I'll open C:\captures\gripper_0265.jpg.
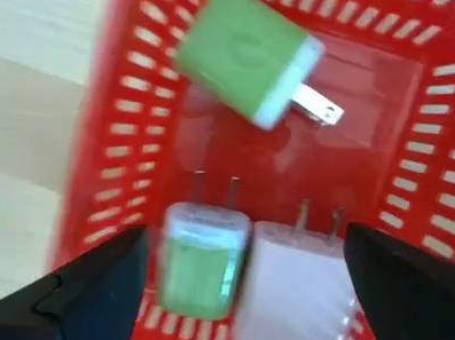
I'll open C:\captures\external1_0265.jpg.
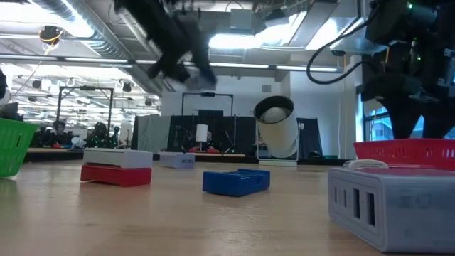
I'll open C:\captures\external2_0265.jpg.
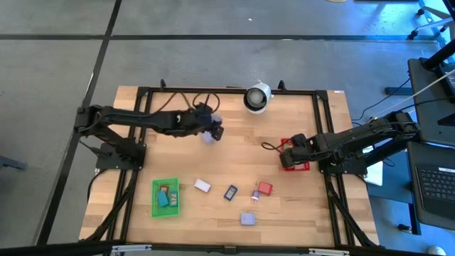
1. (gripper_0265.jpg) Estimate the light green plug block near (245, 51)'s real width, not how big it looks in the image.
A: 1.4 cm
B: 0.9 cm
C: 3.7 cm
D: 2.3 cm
C
